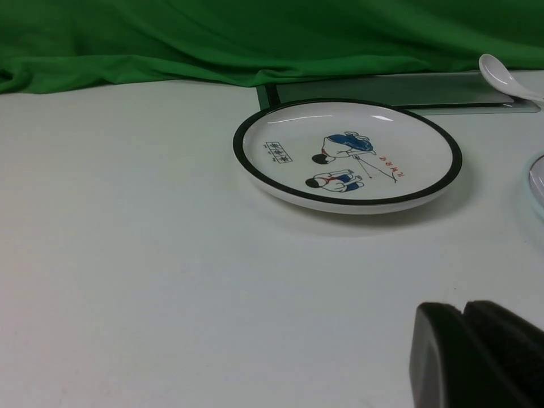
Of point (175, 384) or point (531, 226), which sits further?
point (531, 226)

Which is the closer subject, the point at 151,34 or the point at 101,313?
the point at 101,313

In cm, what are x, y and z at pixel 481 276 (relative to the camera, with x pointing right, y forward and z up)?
(13.6, 33.6, -4.7)

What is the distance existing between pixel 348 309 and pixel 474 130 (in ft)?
0.952

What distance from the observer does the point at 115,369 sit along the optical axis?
0.267 metres

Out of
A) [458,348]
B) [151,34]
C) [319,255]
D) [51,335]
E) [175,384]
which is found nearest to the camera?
[458,348]

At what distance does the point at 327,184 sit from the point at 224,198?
0.084m

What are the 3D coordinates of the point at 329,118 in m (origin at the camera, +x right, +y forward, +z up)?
(0.056, 0.501, 0.084)

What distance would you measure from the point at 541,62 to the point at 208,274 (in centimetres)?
54.3

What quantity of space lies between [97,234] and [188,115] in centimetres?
20.2

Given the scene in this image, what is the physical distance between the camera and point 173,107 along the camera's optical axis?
54.1cm

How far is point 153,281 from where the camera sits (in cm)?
32.2

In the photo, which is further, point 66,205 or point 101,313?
point 66,205

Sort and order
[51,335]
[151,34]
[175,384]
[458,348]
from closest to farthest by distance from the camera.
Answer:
[458,348], [175,384], [51,335], [151,34]

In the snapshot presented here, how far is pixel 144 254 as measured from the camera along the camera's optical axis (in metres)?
0.344

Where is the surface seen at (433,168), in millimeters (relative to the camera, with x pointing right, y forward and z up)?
(132, 424, 29)

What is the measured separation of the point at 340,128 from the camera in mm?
492

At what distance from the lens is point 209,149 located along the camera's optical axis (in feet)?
1.538

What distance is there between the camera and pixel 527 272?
0.341 m

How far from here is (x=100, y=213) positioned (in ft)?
1.252

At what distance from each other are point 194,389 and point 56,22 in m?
0.467

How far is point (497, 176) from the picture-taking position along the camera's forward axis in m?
0.442

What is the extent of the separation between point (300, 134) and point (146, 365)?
0.898ft
